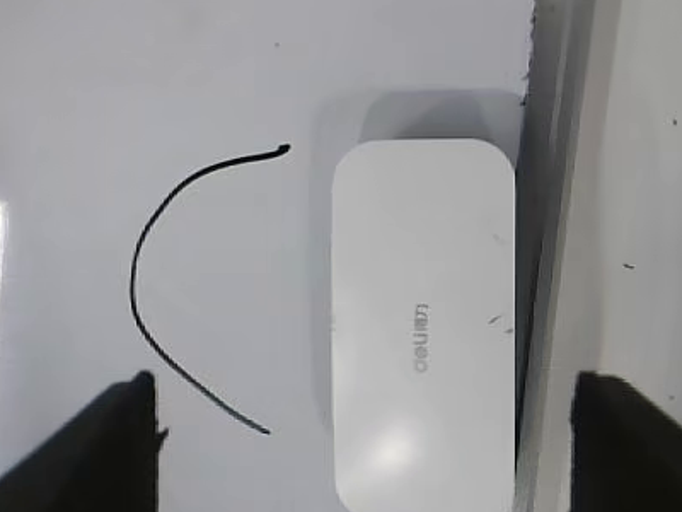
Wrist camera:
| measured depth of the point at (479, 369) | 0.277 meters |
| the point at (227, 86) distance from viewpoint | 0.313 meters |
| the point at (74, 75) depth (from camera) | 0.324 meters |
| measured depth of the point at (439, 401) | 0.281 meters |
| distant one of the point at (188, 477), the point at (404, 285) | the point at (188, 477) |
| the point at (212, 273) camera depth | 0.320 meters |
